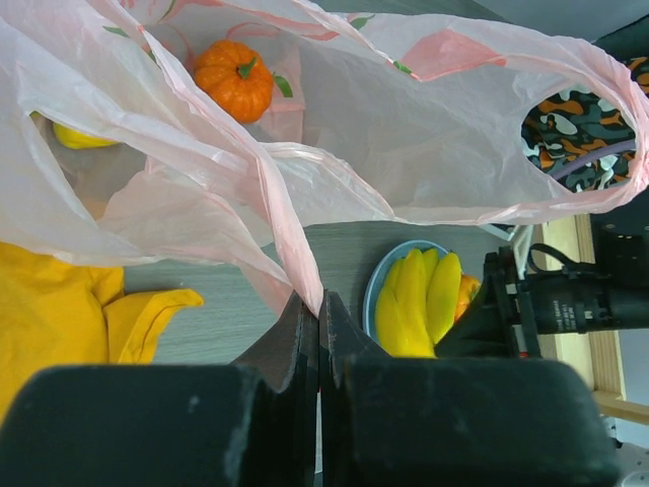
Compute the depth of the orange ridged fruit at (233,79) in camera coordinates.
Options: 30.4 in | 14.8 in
14.8 in
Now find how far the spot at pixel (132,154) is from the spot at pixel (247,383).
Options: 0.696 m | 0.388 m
0.388 m
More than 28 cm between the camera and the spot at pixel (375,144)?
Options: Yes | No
Yes
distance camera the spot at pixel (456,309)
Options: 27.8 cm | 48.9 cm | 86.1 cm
48.9 cm
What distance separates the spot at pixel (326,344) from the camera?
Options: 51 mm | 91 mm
91 mm
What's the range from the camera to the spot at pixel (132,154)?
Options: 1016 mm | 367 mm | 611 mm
367 mm
